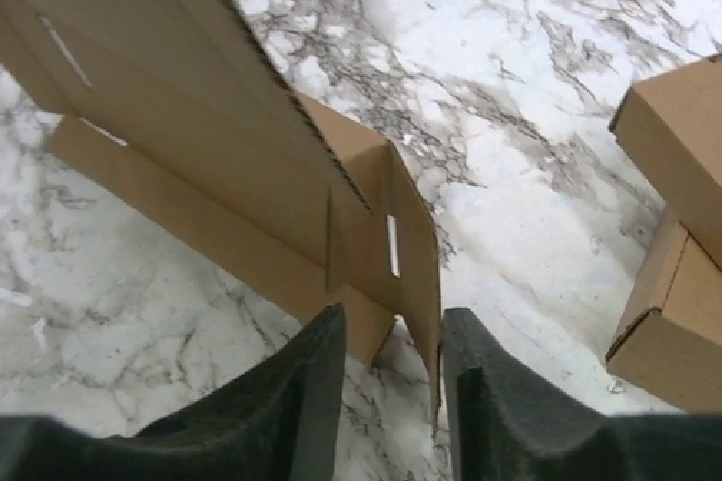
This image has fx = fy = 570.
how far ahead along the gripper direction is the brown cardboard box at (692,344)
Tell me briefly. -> The approach-axis offset between the TCP and the brown cardboard box at (692,344) is 0.029 m.
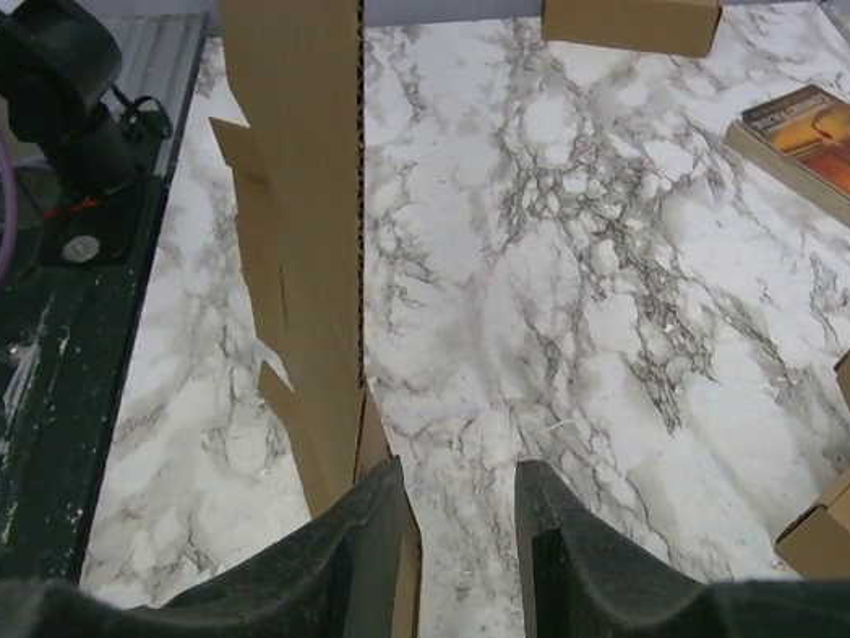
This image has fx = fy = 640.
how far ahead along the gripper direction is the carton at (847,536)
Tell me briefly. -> The approach-axis offset between the TCP and the carton at (847,536) is 0.068 m.
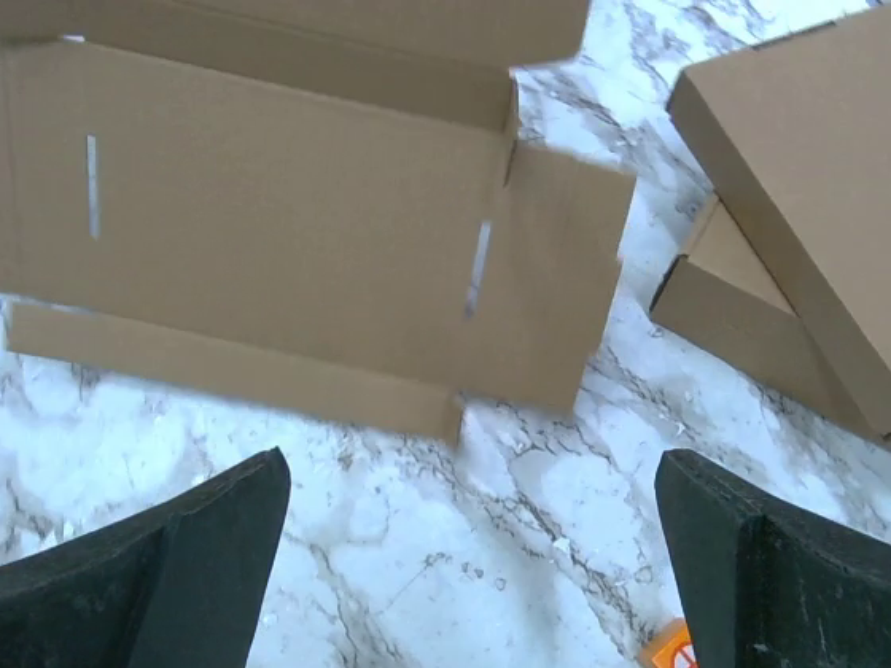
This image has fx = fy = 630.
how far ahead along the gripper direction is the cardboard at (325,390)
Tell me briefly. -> The approach-axis offset between the TCP and the cardboard at (325,390) is 0.128 m.
